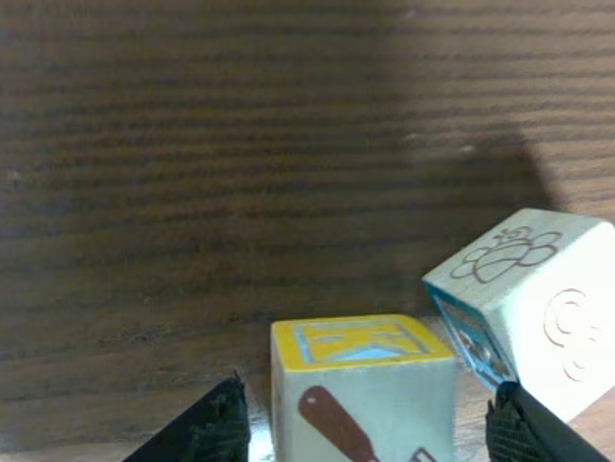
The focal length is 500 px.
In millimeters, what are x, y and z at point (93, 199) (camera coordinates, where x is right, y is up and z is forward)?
(-41, 6, 103)

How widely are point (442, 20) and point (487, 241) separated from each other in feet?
0.165

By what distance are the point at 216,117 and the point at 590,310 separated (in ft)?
0.271

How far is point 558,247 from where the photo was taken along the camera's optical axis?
0.089 metres

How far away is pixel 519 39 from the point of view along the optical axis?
0.112 meters

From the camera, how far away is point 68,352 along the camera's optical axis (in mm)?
105

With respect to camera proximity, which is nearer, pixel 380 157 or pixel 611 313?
pixel 611 313

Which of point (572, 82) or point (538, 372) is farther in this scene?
point (572, 82)

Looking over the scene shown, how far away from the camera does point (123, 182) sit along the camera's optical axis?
0.340 feet

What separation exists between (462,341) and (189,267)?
6.1 centimetres

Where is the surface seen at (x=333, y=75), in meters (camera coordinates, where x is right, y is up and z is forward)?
(0.006, 0.033, 0.107)

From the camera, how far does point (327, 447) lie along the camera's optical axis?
0.084m

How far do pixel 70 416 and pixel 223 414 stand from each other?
0.135 ft

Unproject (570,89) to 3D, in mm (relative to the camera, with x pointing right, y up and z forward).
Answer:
(64, 35, 116)

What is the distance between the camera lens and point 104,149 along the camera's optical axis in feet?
0.336

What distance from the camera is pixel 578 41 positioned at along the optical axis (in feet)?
0.376

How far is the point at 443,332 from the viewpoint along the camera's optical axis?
0.116m

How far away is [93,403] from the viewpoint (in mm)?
107

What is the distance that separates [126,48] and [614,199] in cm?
11.8

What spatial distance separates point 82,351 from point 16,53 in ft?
0.189
